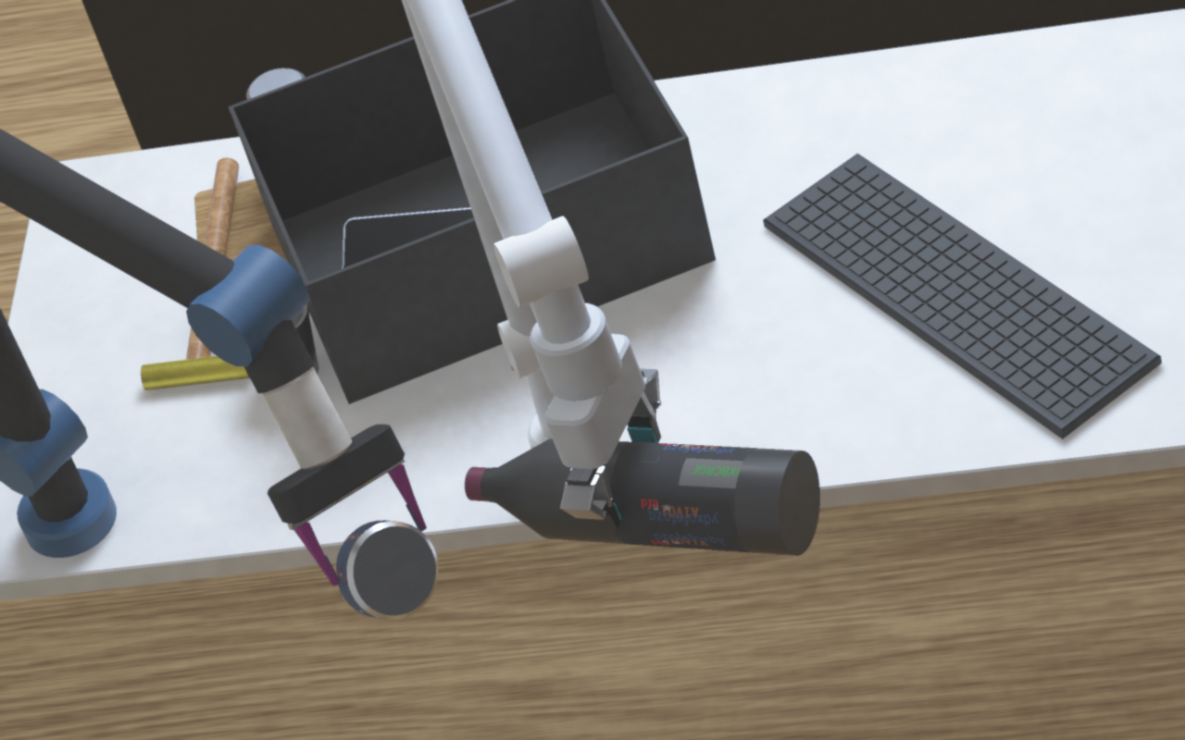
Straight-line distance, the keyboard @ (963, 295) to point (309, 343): 0.65 m.
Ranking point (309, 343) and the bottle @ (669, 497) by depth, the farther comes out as point (309, 343).
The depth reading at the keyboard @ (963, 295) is 2.99 m.
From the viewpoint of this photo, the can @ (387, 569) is 2.62 m away.
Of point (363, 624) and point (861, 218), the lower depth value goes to point (861, 218).
